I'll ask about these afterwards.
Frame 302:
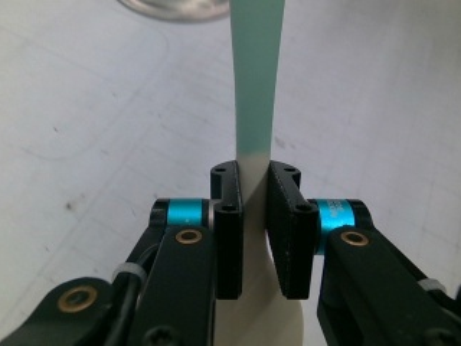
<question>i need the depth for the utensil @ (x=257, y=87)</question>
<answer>3.3 inches</answer>
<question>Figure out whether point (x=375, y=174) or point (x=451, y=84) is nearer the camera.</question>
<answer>point (x=375, y=174)</answer>
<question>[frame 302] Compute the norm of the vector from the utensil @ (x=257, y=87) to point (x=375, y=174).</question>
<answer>6.9 inches</answer>
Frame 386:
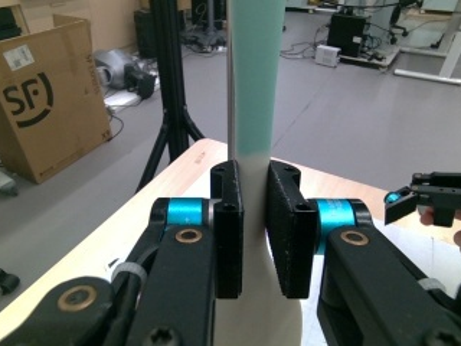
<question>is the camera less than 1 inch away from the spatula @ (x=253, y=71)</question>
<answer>no</answer>
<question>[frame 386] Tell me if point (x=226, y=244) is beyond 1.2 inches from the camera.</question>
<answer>yes</answer>
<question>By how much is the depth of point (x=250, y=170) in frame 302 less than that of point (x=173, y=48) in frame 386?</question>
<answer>44.0 inches</answer>
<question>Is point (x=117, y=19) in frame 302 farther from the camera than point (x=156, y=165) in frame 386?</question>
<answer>no</answer>
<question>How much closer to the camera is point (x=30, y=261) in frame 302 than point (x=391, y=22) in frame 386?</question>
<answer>117.8 inches</answer>
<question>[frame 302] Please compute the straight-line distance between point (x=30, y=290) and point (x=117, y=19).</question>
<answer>8.7 inches</answer>
